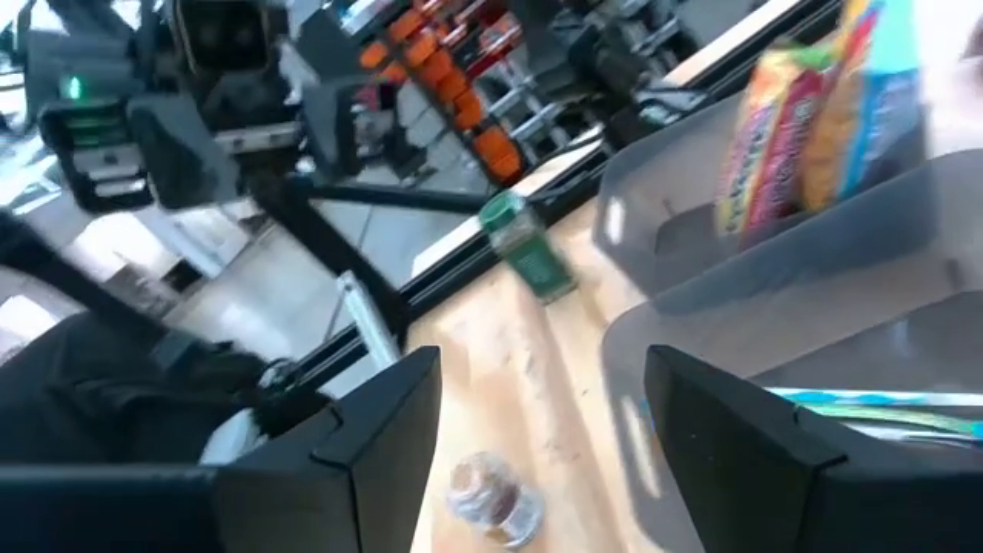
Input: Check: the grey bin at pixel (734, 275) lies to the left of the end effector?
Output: No.
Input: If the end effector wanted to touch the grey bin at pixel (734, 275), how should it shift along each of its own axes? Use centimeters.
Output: It's 11.8 cm to the right, 3.5 cm down and 15.3 cm forward in the gripper's frame.
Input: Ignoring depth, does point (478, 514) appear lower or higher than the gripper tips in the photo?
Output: In the photo, point (478, 514) appears lower than the gripper tips.
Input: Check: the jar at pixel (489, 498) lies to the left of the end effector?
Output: Yes.
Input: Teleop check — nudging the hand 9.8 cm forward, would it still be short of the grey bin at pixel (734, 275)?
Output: Yes.
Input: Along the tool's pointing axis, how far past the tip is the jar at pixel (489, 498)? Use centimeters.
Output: The jar at pixel (489, 498) is 13.4 cm ahead.
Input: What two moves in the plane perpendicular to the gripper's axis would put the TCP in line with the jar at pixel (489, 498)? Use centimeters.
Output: Aligning the claw with the jar at pixel (489, 498) in gripper coordinates takes 1.4 cm to the left and 17.0 cm down.
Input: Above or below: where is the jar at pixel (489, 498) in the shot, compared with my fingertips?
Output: The jar at pixel (489, 498) appears below the fingertips in the shot.
